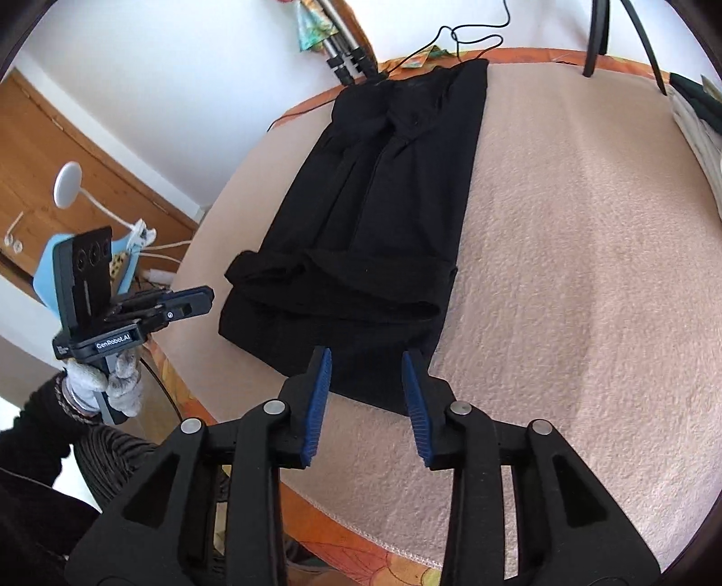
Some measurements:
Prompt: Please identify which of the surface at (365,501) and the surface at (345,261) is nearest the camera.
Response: the surface at (365,501)

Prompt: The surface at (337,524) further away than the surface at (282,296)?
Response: no

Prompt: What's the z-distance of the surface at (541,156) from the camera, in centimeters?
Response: 17.8 centimeters

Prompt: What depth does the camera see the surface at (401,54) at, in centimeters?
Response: 37.1 centimeters

